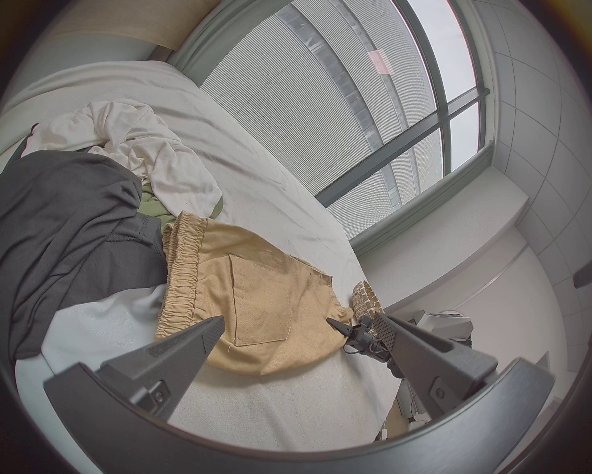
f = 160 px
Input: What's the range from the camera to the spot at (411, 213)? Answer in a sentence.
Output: The z-distance from the camera to the spot at (411, 213) is 65in.
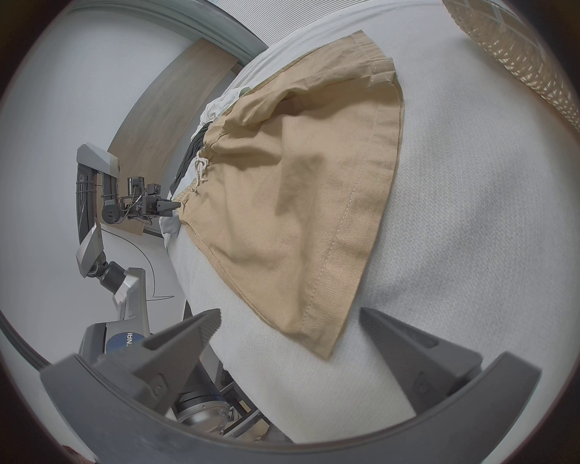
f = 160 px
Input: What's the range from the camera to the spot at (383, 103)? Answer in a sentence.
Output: The z-distance from the camera to the spot at (383, 103) is 4in.
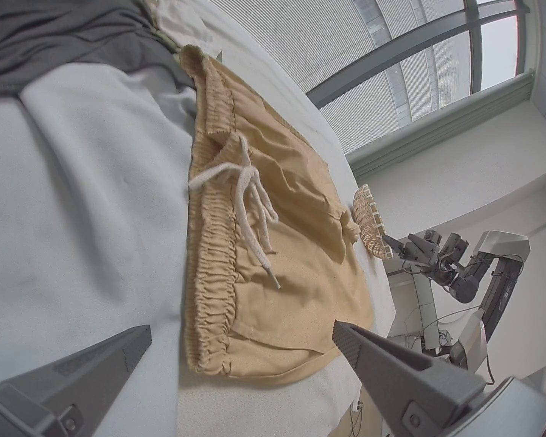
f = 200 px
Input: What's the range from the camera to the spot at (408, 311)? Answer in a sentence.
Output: The z-distance from the camera to the spot at (408, 311) is 82in.
